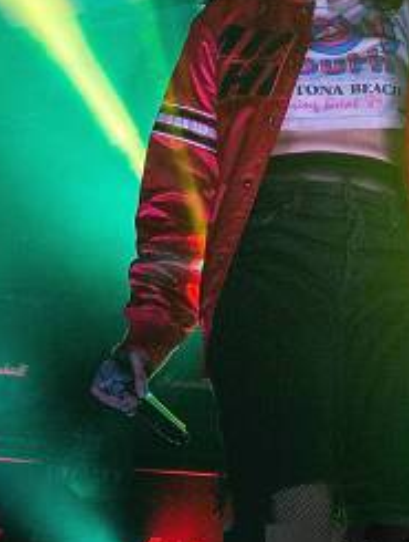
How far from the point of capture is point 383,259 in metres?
1.66

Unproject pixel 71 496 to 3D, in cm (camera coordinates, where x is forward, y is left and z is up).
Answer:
(682, 76, -130)

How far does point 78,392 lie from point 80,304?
630 millimetres

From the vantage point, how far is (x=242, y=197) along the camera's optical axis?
1.73 metres

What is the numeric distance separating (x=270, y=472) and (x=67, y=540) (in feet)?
17.8

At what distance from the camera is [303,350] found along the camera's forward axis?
1.61 metres

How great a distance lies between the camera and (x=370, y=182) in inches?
67.1

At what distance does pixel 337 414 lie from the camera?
63.1 inches

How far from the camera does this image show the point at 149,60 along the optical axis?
8.13 metres

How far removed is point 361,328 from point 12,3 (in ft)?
19.4

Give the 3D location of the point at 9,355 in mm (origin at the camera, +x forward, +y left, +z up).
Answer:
(7342, 1184, -519)

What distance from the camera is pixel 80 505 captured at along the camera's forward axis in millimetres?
6817

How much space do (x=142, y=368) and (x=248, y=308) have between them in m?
0.17

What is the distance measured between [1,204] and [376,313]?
21.0ft

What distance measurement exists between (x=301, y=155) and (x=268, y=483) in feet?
1.58

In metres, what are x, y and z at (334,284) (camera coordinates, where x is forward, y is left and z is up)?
(1.65, -0.18, -0.02)

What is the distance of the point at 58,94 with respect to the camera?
7.74m

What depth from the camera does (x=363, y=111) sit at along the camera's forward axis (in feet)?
5.71
